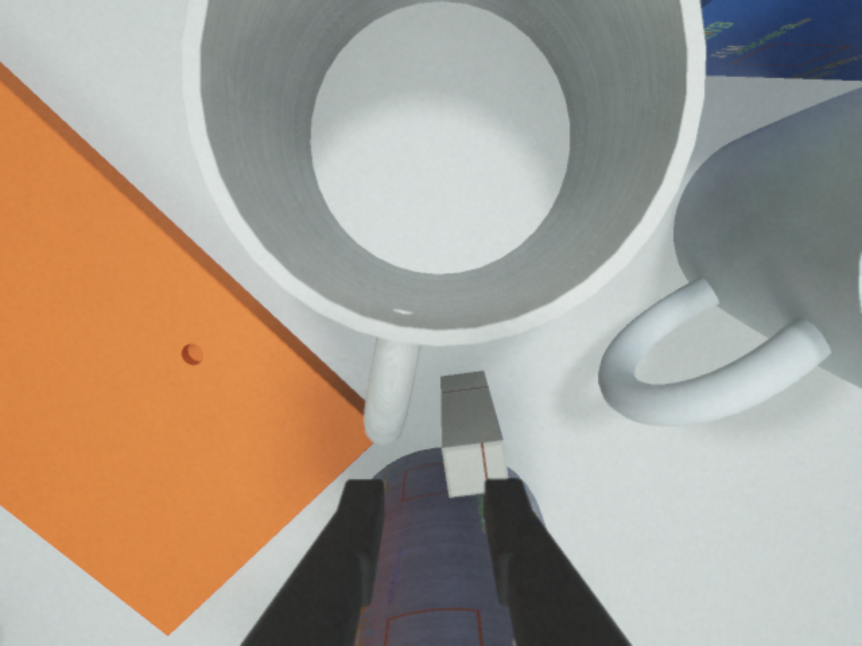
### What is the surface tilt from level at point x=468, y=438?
89 deg.

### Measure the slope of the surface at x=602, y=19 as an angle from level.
90 deg.

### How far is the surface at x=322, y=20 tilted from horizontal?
90 deg.

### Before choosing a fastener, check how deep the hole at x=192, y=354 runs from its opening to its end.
0.2 inches.

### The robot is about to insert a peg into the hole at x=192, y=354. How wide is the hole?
0.3 inches.

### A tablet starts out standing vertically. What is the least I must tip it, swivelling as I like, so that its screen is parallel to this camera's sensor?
77 deg.

